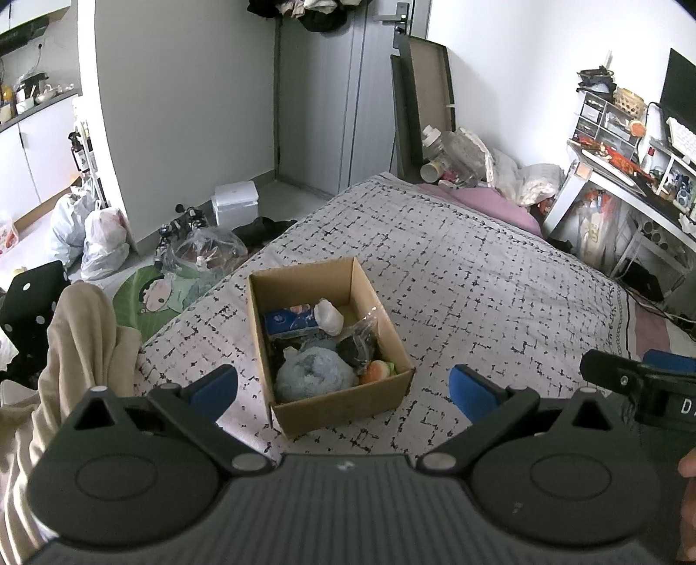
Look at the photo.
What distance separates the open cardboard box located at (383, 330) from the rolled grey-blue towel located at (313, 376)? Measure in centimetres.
10.2cm
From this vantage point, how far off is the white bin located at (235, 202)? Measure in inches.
51.8in
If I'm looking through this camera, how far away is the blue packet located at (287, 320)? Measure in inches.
17.4in
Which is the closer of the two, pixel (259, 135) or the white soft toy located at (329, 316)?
The white soft toy located at (329, 316)
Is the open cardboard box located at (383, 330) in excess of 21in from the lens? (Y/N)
N
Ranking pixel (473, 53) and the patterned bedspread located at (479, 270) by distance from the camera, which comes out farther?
Pixel (473, 53)
